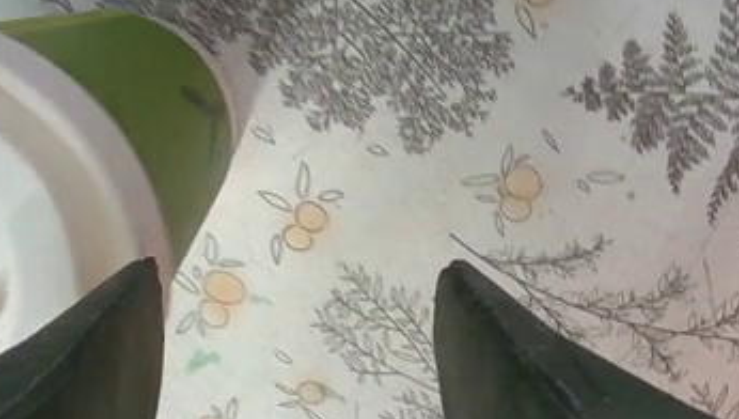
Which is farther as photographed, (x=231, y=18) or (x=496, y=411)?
(x=231, y=18)

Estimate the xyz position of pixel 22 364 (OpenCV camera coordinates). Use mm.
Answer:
(-37, 17, 97)

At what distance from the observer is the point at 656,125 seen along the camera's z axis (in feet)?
0.820

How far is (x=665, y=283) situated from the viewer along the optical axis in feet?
0.872

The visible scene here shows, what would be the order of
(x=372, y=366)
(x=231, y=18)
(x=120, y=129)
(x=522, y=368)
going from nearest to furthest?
(x=522, y=368) → (x=120, y=129) → (x=231, y=18) → (x=372, y=366)

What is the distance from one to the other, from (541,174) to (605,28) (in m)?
0.043

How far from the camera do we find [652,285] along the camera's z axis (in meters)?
0.266

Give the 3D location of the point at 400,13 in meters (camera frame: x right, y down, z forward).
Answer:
(0.008, -0.053, 0.248)

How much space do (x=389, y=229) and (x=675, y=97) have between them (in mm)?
85

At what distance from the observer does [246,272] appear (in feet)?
0.919

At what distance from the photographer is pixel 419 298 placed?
0.276 m

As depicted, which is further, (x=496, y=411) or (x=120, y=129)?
(x=120, y=129)

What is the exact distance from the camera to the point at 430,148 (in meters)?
0.260

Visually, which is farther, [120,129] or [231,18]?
[231,18]

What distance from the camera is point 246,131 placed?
264 millimetres

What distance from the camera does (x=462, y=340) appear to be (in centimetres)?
12.4

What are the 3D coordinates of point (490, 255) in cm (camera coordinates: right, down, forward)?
(3.4, 1.3, 26.9)

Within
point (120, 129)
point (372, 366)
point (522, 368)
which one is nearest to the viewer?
point (522, 368)

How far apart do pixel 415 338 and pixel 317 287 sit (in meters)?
0.033

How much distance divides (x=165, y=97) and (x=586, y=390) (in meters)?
0.144

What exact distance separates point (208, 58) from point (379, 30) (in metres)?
0.049

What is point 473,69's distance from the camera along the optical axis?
0.251m

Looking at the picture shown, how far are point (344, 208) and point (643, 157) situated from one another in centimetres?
8.3
